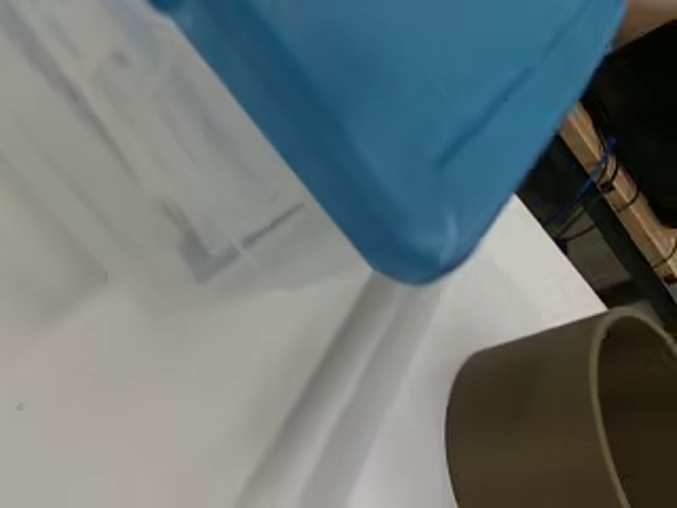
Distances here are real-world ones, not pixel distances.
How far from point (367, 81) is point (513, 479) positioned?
27.5cm

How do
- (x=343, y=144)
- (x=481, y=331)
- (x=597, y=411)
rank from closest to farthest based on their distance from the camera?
(x=343, y=144)
(x=597, y=411)
(x=481, y=331)

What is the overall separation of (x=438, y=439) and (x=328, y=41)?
0.293 m

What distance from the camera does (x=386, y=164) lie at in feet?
0.560

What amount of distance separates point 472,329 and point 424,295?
0.045 meters

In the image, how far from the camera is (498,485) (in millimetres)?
374

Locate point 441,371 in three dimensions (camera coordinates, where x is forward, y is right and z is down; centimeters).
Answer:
(42.5, 6.6, 7.8)

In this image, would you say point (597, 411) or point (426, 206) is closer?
point (426, 206)

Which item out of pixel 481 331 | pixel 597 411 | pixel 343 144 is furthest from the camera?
pixel 481 331

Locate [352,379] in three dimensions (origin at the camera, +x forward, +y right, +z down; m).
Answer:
(0.398, 0.006, 0.078)

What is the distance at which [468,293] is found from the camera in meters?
0.478

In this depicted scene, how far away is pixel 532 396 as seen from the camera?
37.0 cm

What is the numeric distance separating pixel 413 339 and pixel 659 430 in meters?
0.180

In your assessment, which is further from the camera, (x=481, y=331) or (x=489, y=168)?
(x=481, y=331)

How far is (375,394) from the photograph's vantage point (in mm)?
391

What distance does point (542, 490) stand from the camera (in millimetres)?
354

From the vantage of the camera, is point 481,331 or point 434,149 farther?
point 481,331

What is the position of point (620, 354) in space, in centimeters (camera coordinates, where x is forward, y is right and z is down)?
(42.5, 18.3, 6.6)

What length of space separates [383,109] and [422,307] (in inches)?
11.02

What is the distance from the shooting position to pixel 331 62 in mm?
170

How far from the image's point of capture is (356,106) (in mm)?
171

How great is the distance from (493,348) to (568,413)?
0.091 m

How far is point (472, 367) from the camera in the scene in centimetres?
42.3
